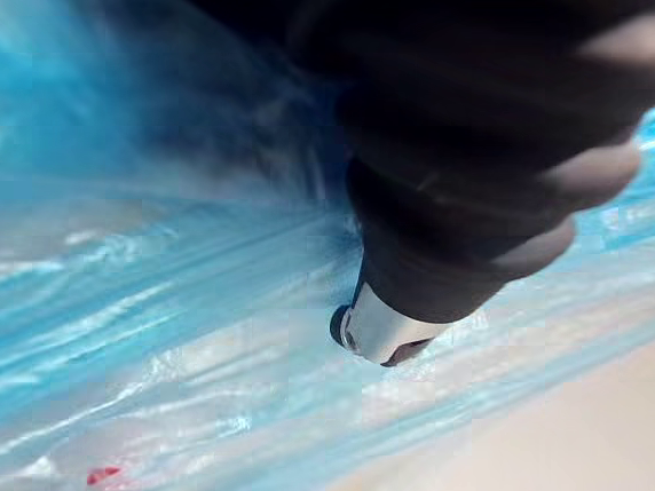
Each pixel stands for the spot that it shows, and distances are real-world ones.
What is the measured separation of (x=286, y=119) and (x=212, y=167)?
0.030 metres

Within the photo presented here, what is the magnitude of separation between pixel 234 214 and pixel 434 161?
82 millimetres

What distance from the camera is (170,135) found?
0.112 metres

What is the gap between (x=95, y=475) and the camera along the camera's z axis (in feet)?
0.598

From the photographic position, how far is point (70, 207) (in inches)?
4.54

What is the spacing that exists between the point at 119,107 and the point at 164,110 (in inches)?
0.48

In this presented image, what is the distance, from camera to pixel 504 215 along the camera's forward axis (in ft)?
0.232

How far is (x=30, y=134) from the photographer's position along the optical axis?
0.104 meters

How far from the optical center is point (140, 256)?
0.128 meters

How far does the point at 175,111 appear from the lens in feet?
0.361

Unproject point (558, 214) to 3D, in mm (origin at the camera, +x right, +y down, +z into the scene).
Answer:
(48, -6, 71)

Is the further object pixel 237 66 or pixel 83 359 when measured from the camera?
pixel 83 359

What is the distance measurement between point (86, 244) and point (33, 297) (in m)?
0.028

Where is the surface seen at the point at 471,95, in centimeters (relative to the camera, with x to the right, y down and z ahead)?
(2.4, -2.5, 5.8)

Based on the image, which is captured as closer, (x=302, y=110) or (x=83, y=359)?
(x=302, y=110)

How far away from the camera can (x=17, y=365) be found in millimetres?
133

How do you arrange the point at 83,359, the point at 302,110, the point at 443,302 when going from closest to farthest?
the point at 443,302
the point at 302,110
the point at 83,359

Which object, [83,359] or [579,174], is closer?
[579,174]

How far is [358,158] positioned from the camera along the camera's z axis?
83 mm

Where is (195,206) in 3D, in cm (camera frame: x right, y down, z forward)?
(-4.7, -1.4, 12.5)

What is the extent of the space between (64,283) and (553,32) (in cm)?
15.3

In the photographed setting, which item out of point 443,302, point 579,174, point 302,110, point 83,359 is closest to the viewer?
point 579,174

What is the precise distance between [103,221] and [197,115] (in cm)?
4.9
